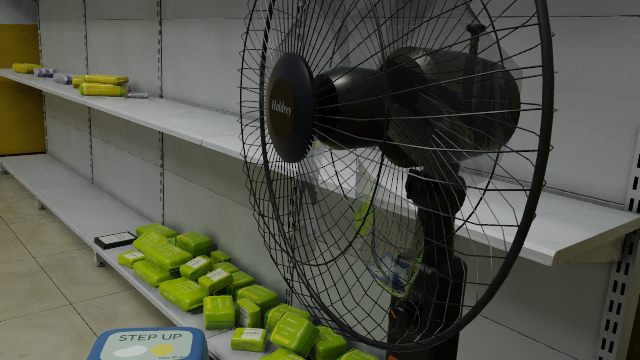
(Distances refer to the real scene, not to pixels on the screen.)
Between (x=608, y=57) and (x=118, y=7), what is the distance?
2.149m

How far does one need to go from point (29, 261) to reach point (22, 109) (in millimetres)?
1792

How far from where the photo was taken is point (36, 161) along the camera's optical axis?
11.243 ft

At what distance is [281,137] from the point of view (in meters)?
0.463

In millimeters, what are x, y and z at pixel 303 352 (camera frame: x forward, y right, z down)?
(1369, -42, 437)

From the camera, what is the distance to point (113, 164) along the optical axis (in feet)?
8.883

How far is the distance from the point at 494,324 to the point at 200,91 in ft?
4.263

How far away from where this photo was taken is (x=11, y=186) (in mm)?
3241

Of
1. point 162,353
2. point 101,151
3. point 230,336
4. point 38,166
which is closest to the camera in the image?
point 162,353

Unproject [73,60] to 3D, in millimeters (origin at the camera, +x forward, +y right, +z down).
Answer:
(3006, -1369, -664)

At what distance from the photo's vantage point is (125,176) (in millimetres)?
2600

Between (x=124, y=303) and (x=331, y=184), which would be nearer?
(x=331, y=184)

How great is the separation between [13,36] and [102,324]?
100.11 inches

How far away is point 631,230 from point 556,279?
0.625 ft

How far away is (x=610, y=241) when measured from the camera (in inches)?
33.65

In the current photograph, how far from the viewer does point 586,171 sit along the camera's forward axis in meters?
0.933

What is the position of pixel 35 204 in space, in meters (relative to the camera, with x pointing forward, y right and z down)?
(2.928, -1.539, 0.133)

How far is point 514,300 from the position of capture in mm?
1068

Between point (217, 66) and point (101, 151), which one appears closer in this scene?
point (217, 66)

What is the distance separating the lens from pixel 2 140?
11.660ft

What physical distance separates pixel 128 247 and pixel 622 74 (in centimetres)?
180.0

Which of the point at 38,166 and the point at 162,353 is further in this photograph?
the point at 38,166

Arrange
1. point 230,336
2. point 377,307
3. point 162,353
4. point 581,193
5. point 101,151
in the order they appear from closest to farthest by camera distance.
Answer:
point 581,193
point 162,353
point 377,307
point 230,336
point 101,151
